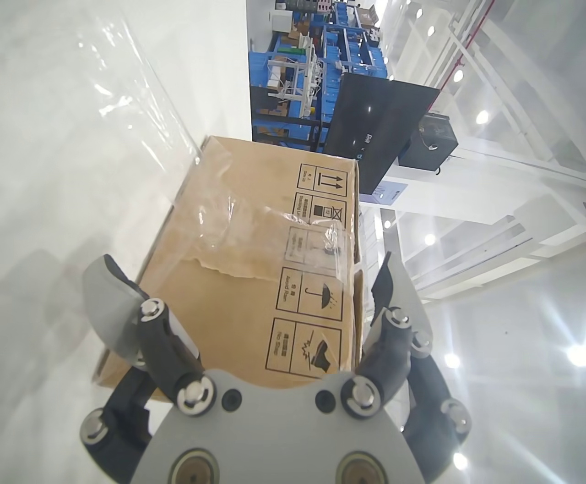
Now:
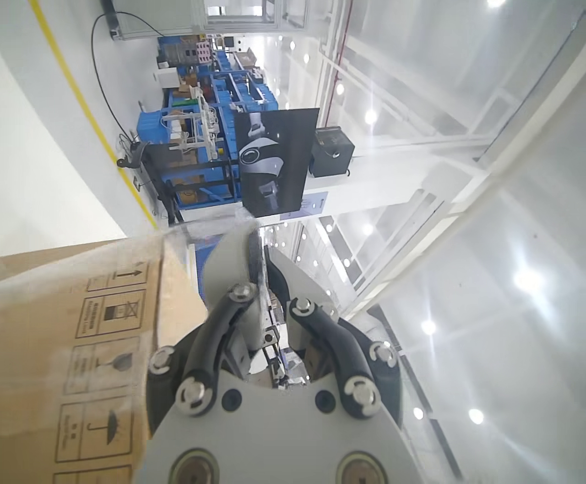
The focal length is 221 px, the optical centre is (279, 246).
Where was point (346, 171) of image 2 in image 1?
[436, 169]
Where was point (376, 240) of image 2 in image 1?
[434, 253]
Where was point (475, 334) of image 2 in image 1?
[500, 385]
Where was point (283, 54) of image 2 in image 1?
[405, 20]
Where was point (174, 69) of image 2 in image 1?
[289, 13]
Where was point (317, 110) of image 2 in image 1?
[436, 91]
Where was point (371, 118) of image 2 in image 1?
[483, 118]
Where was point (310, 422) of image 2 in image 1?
on the gripper
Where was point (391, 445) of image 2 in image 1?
on the gripper
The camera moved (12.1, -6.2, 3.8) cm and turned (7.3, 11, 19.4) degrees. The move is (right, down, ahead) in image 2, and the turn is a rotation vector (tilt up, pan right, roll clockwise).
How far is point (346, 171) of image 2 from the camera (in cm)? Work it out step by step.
Same point in image 1: (436, 169)
Lens distortion: small
With the camera's turn undone = (436, 169) rotated by (-7.3, -11, -19.4) degrees = (350, 170)
Shift in x = 350 − 346 = 4 px, too small to triangulate
Depth by eye ≈ 371.9 cm
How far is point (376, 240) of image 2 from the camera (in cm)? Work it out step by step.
Same point in image 1: (434, 253)
Lens distortion: small
With the camera's turn undone = (434, 253) rotated by (-7.3, -11, -19.4) degrees = (377, 239)
Shift in x = 377 − 376 = 1 px, too small to triangulate
Depth by eye ≈ 486.1 cm
